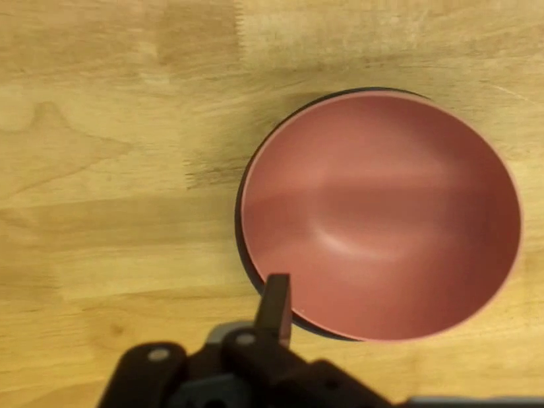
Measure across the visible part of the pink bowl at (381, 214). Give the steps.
True size ≈ 16.2 cm
Edges: (378, 89), (378, 340)
Size in pixels = 340 - 89 = 251 px
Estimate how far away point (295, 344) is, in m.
0.41
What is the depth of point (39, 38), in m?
0.32
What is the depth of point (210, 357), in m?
0.12
